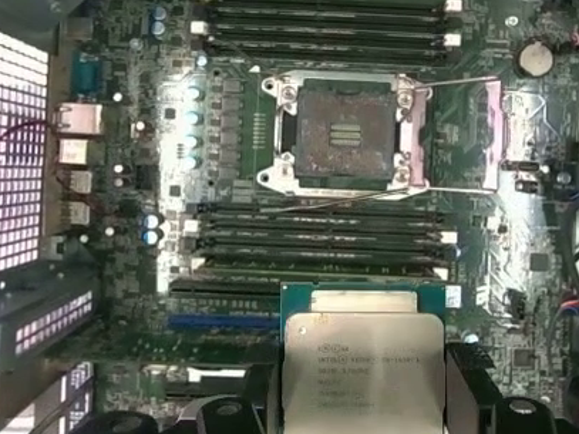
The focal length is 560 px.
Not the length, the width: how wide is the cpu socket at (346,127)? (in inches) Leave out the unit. 3.4
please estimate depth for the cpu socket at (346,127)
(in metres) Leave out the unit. 0.340
